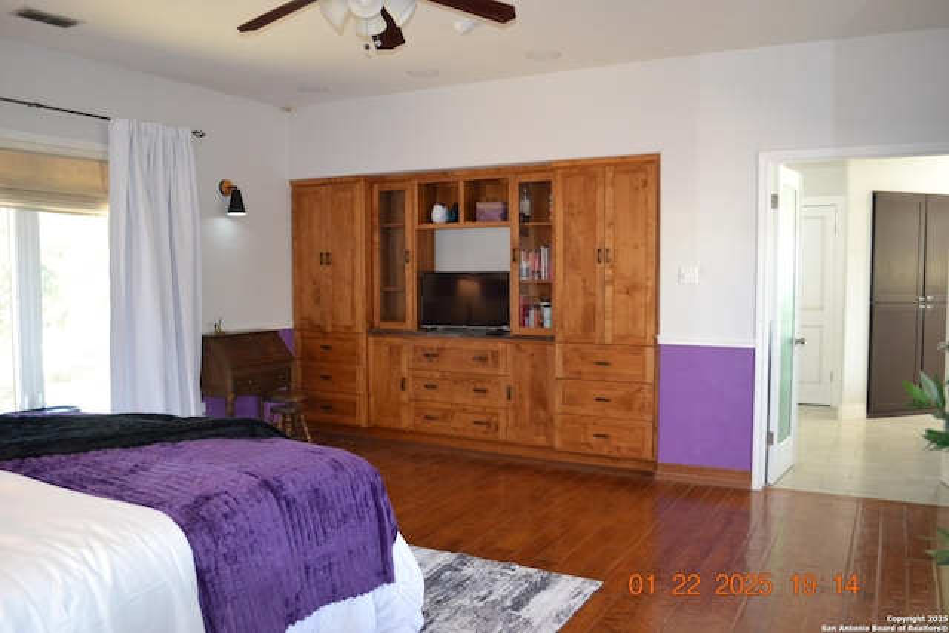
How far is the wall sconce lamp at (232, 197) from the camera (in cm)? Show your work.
Opposite edges: (226, 179), (239, 216)
Real size ≈ 29.3 cm
Size in the image = √((239 − 226)² + (216 − 179)²) = 39 px
Focal length ≈ 750 px
Distance = focal length × real size ÷ size in the image = 750 × 29.3 ÷ 39 = 563.5 cm
